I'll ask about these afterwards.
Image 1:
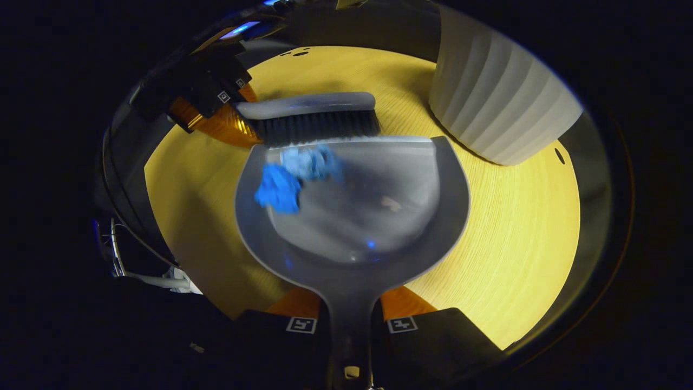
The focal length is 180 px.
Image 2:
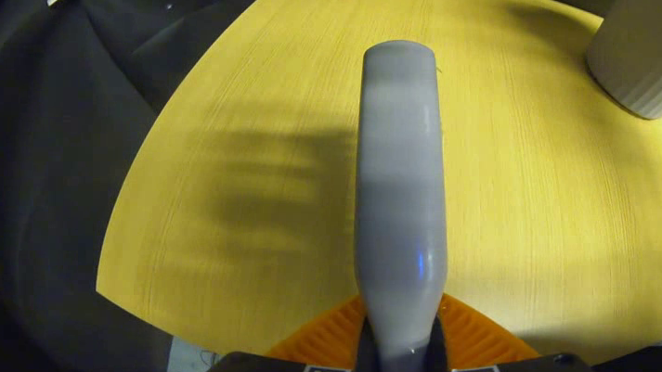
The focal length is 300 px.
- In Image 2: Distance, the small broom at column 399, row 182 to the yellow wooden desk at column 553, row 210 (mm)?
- 220 mm
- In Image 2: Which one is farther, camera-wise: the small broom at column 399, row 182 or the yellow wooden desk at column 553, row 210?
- the yellow wooden desk
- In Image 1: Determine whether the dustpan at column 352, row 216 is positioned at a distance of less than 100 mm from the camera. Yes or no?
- no
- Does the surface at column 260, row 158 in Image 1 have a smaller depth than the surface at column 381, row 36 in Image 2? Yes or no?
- yes
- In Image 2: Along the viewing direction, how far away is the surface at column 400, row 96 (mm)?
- 114 mm
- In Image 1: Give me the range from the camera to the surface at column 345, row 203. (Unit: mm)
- 180 mm
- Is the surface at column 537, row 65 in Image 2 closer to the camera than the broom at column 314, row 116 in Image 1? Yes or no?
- no
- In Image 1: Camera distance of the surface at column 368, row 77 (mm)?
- 262 mm
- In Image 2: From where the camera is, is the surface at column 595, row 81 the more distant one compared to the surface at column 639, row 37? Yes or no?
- yes
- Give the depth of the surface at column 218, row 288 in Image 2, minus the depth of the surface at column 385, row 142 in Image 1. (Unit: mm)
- 57 mm
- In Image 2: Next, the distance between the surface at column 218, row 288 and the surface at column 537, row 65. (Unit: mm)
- 485 mm
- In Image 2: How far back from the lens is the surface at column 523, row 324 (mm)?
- 188 mm
